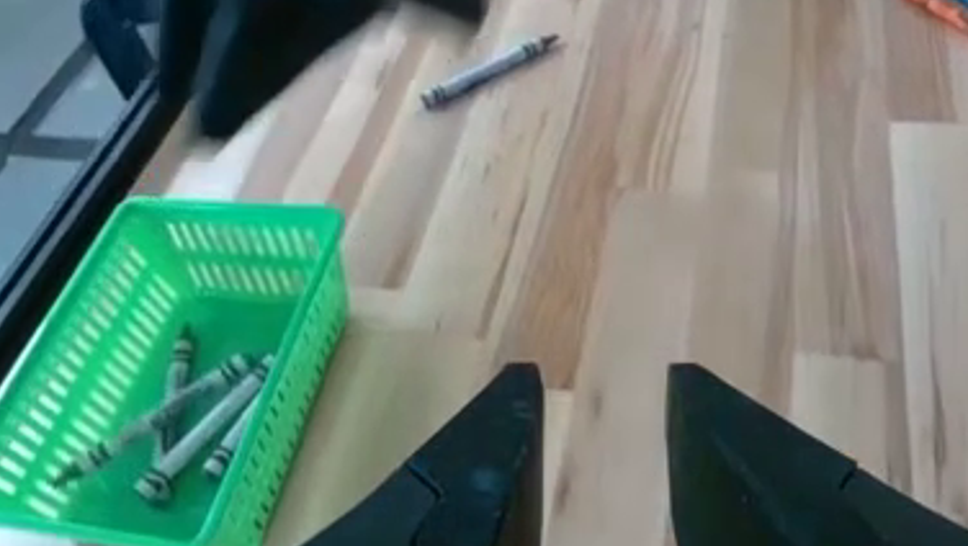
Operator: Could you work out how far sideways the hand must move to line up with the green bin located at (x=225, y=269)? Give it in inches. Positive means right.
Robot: -6.2
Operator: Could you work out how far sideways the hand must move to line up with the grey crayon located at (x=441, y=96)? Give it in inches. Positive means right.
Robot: -2.6
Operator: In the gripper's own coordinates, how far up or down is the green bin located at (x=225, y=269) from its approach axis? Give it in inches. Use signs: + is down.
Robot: 3.2
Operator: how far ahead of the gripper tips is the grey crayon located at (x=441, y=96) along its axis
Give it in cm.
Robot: 38.5
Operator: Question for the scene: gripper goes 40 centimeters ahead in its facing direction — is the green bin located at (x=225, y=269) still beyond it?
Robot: No
